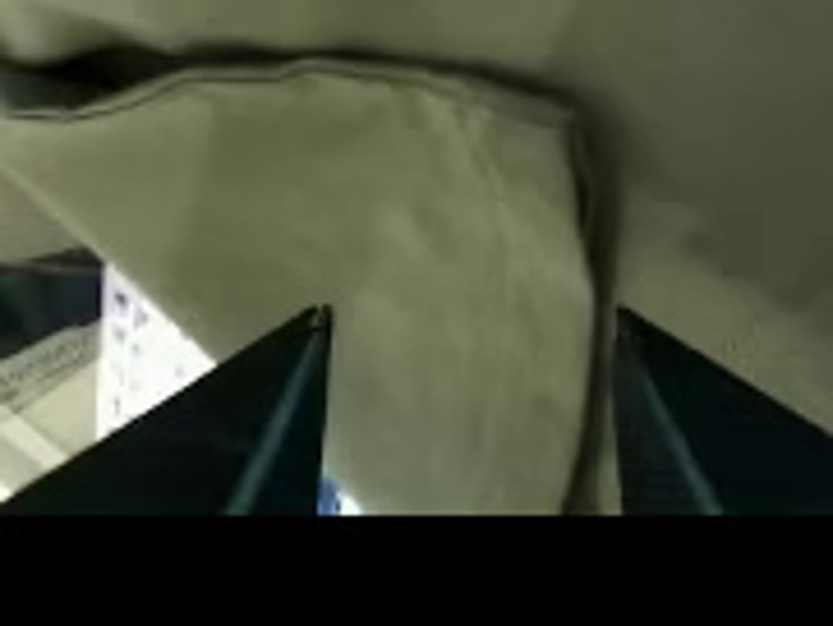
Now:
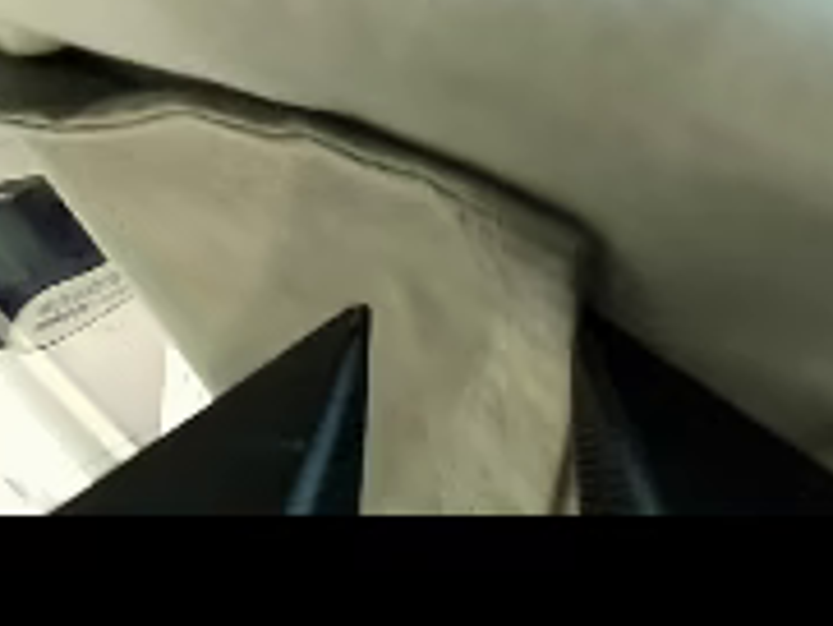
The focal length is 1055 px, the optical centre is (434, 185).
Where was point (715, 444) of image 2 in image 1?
on the gripper
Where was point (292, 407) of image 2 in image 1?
on the gripper
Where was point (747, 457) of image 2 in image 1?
on the gripper
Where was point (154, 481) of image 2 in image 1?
on the gripper
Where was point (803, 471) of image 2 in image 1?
on the gripper
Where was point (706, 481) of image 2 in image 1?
on the gripper
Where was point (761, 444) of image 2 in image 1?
on the gripper
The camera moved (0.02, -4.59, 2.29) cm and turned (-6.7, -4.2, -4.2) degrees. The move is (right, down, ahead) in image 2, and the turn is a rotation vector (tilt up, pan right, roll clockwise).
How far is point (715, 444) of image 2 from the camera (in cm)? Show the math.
In image 1: it moves with the camera, so can't triangulate
Depth ≈ 13.9 cm
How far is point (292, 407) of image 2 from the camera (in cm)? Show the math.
In image 1: it moves with the camera, so can't triangulate
Depth ≈ 15.0 cm
